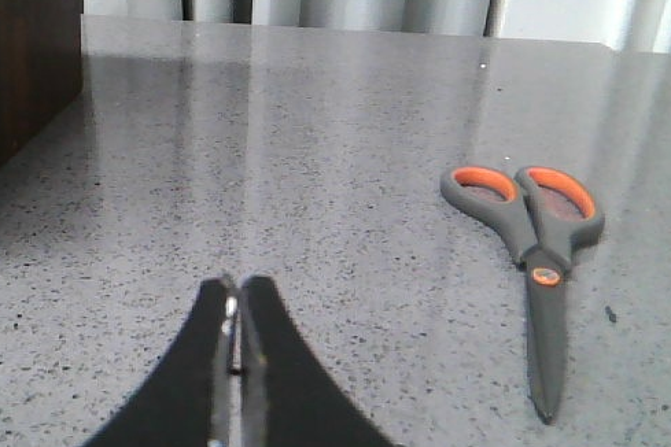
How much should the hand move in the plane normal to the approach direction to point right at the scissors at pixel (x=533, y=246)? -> 0.131 m to the right / 0.079 m down.
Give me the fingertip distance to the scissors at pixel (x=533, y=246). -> Roughly 0.225 m.
